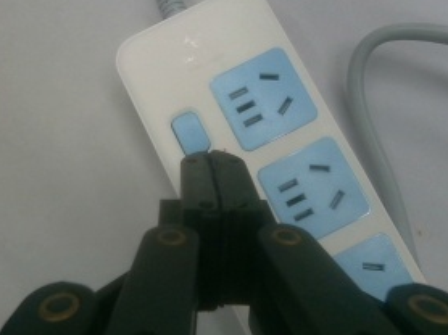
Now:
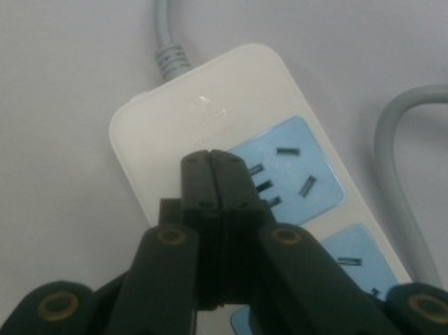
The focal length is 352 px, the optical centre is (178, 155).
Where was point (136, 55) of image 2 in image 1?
[139, 3]
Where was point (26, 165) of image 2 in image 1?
[41, 99]
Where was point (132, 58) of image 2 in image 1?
[136, 6]
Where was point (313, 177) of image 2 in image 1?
[290, 98]
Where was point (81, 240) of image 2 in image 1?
[90, 164]
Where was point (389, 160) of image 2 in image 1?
[359, 91]
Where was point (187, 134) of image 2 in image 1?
[183, 62]
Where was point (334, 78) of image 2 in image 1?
[315, 23]
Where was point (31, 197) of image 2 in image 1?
[46, 127]
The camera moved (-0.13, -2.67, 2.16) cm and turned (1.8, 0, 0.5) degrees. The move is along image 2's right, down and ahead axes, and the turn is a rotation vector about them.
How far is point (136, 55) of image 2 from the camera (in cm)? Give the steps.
In image 1: (139, 3)
Lens distortion: small
With the camera's turn undone = (139, 3) rotated by (-1.8, 0, -0.5) degrees = (138, 16)
Parallax in y = 16 - 55 = -39 px
Pixels from centre = 16 - 155 = -139 px
Depth = (focal length · move down - pixels from centre · move ahead) / parallax = (352 · (-2.67) - (-139) · 2.16) / (-39) = (-939.84 - (-300.24)) / (-39) = -639.6 / (-39) = 16.4 cm
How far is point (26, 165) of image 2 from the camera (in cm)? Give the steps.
In image 1: (41, 99)
Lens distortion: small
With the camera's turn undone = (41, 99) rotated by (-1.8, 0, -0.5) degrees = (41, 111)
Parallax in y = 111 - 165 = -54 px
Pixels from centre = 111 - 155 = -44 px
Depth = (focal length · move down - pixels from centre · move ahead) / parallax = (352 · (-2.67) - (-44) · 2.16) / (-54) = (-939.84 - (-95.04)) / (-54) = -844.8 / (-54) = 15.6 cm
